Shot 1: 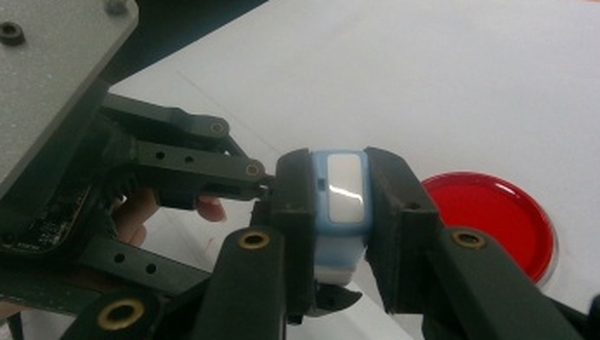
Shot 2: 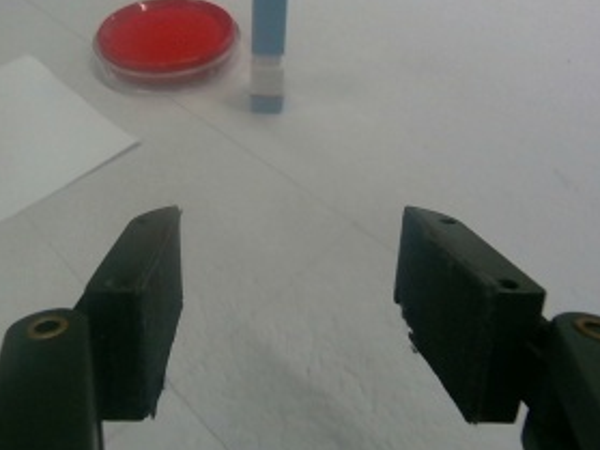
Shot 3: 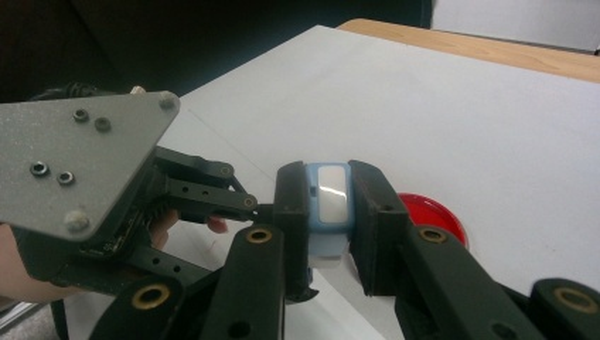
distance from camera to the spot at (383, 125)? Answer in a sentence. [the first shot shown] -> The spot at (383, 125) is at a depth of 281 millimeters.
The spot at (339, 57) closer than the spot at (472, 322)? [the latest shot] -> nope
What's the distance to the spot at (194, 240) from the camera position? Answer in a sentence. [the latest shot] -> From the lens, the spot at (194, 240) is about 269 millimeters away.
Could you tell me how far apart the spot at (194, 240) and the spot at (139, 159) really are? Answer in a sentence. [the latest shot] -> The spot at (194, 240) and the spot at (139, 159) are 181 millimeters apart.
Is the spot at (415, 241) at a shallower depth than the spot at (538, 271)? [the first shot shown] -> yep
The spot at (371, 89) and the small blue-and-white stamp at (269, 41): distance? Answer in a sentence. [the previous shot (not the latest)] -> In the real scene, the spot at (371, 89) and the small blue-and-white stamp at (269, 41) are separated by 68 millimeters, point to point.
